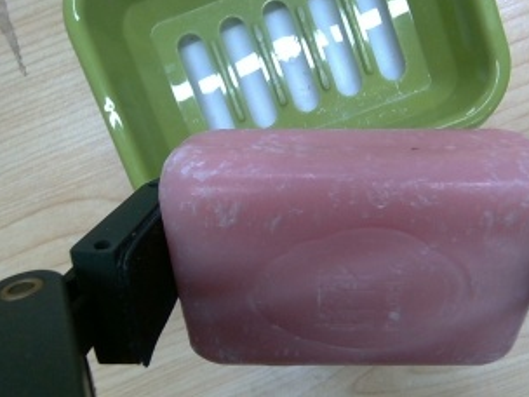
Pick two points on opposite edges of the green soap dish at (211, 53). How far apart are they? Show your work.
Real size ~ 13.1 cm
Edge pixels: (89, 82), (507, 82)
Size in pixels = 507 - 89 = 418 px
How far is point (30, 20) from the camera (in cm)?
15.2
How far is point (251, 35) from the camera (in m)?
0.144
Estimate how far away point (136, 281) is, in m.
0.070
